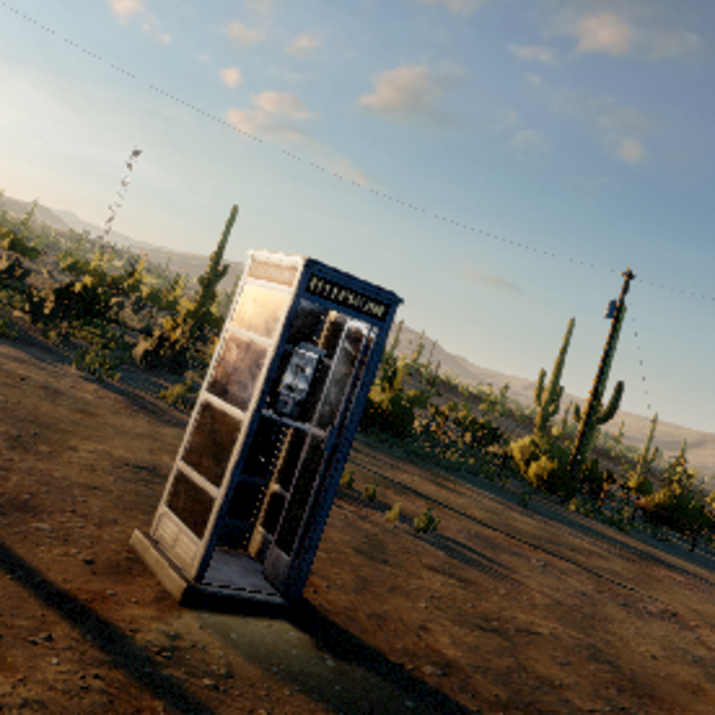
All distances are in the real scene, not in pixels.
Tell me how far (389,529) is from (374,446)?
11914 millimetres

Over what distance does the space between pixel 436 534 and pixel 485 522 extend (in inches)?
157

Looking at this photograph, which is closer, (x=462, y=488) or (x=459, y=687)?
(x=459, y=687)

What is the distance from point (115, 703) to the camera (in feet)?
15.1

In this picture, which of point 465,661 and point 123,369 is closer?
point 465,661

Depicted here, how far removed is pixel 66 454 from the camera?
9.52 metres

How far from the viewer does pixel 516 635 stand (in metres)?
9.20

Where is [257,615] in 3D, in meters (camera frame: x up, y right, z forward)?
(-1.91, -0.78, 6.65)

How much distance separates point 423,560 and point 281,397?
4.61 metres

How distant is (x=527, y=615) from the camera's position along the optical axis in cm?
1028

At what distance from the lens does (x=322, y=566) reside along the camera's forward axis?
29.3 ft

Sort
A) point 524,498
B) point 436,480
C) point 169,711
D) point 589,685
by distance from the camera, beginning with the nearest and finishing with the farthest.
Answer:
point 169,711 < point 589,685 < point 436,480 < point 524,498

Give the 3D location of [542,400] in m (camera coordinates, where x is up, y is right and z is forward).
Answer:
(-2.33, 11.44, 53.13)

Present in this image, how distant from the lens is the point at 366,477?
16943 millimetres

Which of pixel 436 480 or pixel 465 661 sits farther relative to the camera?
pixel 436 480

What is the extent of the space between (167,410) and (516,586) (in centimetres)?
719

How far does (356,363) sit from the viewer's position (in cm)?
688

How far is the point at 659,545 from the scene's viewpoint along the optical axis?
2725 cm

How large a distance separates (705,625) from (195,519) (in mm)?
10283

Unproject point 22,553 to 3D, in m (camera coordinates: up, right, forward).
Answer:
(-1.38, -2.44, 6.19)

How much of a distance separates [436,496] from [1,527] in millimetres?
12661

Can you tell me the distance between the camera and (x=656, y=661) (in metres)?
10.5

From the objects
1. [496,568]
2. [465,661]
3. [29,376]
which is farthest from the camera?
[29,376]
